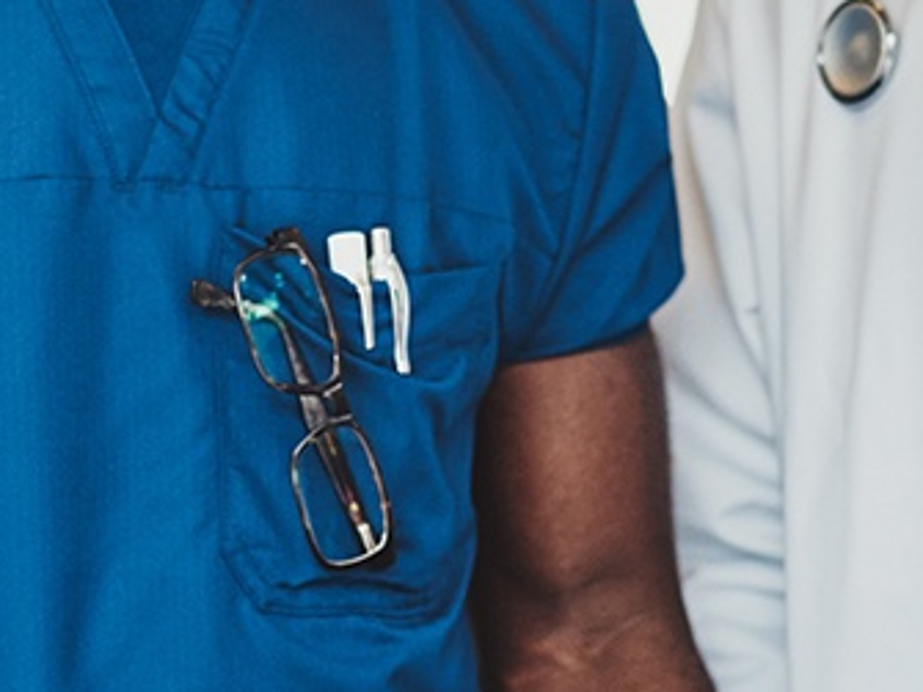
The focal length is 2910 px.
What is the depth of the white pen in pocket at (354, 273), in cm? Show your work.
Endpoints: (352, 231), (365, 351)
Physical size ≈ 6.4 cm
Size in pixels = √((365 − 352)² + (351 − 231)²) = 121 px
Depth = focal length × physical size ÷ size in pixels = 2910 × 6.4 ÷ 121 = 153.9 cm
